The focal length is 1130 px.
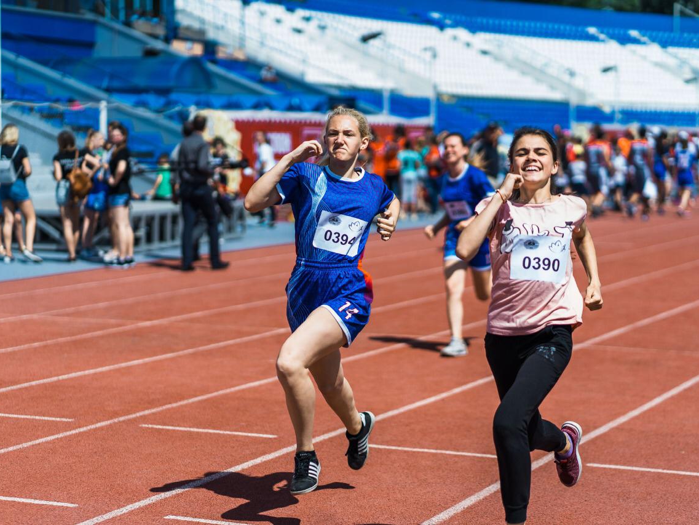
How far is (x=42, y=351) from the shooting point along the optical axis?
9996 millimetres

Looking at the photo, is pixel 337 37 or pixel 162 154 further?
pixel 337 37

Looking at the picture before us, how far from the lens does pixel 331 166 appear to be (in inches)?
220

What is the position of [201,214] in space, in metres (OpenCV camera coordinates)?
(-2.16, -0.70, 16.53)

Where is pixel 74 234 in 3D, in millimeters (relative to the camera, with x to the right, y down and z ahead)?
(-4125, -414, 16869)

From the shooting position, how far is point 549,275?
4900 mm

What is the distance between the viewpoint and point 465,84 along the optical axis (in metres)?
47.4

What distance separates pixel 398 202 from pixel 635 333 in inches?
243

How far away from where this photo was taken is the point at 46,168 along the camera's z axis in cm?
2195

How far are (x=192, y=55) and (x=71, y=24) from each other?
3.88 m

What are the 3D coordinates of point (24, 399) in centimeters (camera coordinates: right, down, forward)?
(-231, 97, 800)

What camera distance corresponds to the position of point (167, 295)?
44.9 feet

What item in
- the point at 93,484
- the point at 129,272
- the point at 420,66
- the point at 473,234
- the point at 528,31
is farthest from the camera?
the point at 528,31

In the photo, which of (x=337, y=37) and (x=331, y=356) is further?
(x=337, y=37)

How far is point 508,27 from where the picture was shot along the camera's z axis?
56855 mm

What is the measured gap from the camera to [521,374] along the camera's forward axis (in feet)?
15.6

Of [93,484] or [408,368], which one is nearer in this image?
[93,484]

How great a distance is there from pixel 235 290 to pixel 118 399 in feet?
20.2

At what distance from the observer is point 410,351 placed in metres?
10.3

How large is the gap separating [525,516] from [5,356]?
6.35 m

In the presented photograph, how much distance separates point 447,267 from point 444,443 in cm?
338

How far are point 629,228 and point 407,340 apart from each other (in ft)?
46.9

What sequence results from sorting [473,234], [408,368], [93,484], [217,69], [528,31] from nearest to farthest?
[473,234]
[93,484]
[408,368]
[217,69]
[528,31]
